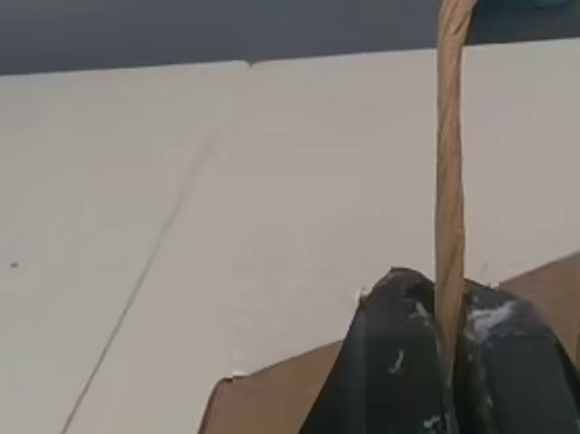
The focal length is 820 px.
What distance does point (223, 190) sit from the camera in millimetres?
516

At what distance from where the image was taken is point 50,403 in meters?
0.41

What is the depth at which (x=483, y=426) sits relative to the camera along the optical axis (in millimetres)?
65

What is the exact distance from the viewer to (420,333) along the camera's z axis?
0.07m

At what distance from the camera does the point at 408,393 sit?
6.7 centimetres

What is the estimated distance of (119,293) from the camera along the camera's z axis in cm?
46.1
